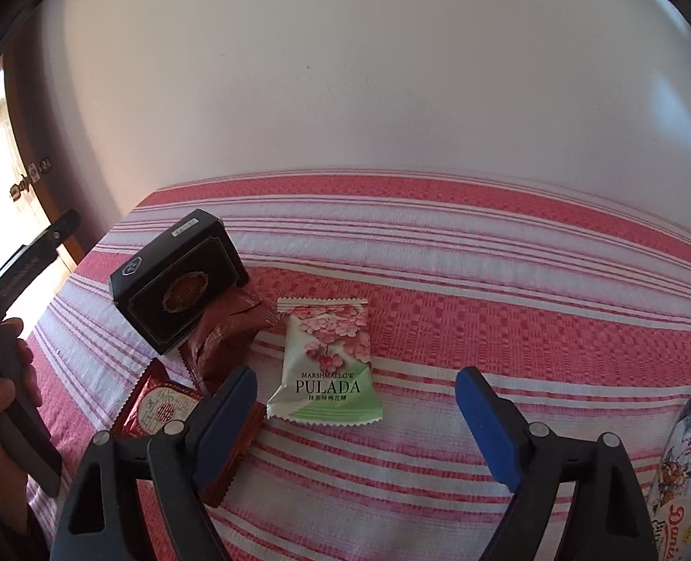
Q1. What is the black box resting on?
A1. The striped tablecloth

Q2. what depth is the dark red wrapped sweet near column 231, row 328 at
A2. About 13.9 cm.

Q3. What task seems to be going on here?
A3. A gripper seems to be reaching for one of the small packaged items on a table.

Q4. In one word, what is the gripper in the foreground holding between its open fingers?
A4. Nothing

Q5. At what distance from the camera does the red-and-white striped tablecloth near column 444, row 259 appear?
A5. About 19.3 cm.

